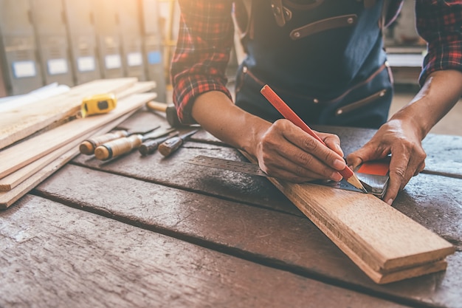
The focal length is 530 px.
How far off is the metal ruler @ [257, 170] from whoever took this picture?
704 mm
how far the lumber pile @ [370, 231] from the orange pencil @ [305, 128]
158 mm
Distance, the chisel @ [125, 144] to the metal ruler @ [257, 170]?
248 mm
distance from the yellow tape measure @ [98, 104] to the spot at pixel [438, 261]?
705 mm
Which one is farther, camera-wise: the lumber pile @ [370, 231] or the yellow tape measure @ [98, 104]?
The yellow tape measure
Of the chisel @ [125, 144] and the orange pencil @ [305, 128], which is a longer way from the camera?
The chisel
